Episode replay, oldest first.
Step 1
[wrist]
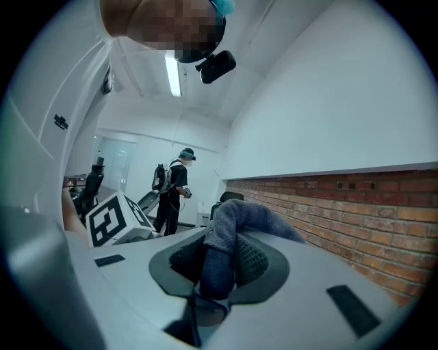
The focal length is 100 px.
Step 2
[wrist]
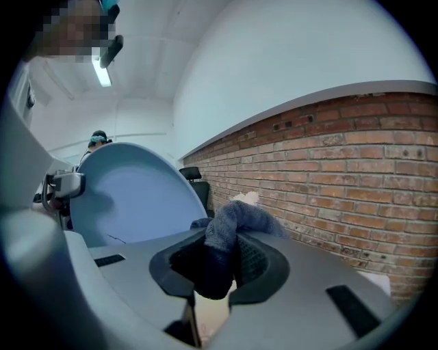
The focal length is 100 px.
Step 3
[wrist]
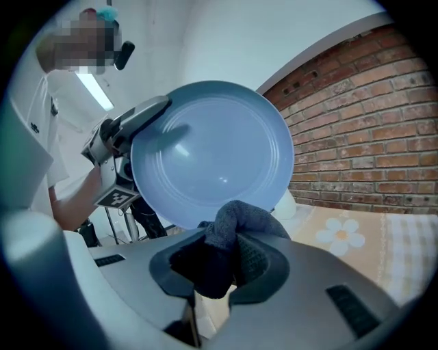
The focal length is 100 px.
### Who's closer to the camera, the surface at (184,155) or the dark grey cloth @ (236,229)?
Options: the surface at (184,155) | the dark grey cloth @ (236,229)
the dark grey cloth @ (236,229)

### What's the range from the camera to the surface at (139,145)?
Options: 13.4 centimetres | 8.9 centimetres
13.4 centimetres

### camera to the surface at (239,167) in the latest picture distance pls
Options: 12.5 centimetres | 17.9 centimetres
17.9 centimetres

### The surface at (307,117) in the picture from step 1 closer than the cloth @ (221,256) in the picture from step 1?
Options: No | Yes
No

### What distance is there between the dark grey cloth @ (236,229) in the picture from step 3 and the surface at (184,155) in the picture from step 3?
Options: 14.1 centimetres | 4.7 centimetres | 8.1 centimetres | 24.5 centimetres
14.1 centimetres

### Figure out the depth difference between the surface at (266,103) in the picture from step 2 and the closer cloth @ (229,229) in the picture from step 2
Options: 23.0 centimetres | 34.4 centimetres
34.4 centimetres

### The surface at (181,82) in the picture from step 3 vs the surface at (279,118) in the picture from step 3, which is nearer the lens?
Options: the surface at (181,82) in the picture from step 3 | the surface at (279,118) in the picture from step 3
the surface at (279,118) in the picture from step 3

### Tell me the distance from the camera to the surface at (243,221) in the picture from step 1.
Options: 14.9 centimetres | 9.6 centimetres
9.6 centimetres

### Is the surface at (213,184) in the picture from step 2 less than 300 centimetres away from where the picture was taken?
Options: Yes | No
Yes

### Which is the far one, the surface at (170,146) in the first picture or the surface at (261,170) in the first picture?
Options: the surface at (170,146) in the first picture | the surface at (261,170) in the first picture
the surface at (170,146) in the first picture

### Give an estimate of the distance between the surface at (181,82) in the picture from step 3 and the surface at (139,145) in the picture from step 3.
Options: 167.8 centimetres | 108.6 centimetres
167.8 centimetres

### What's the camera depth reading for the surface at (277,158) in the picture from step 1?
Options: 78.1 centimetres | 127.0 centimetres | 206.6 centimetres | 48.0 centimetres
78.1 centimetres

